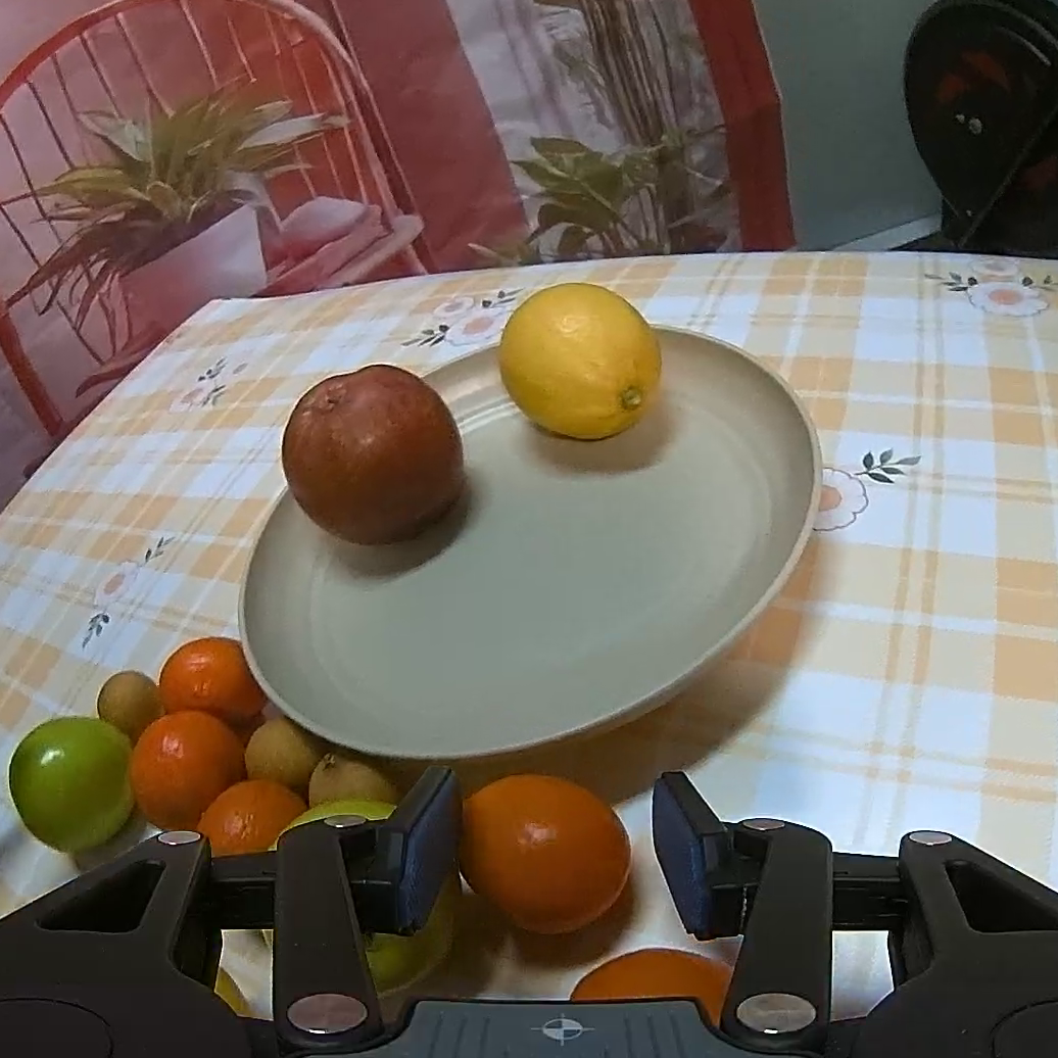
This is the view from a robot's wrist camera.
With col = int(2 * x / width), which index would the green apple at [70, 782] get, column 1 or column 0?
column 0

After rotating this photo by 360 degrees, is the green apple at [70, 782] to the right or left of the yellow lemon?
left

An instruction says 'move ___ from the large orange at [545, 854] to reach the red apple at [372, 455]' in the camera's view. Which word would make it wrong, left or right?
right

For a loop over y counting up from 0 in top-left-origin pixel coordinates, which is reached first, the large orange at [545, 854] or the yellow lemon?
the yellow lemon

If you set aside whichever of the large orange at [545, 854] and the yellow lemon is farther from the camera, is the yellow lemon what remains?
no

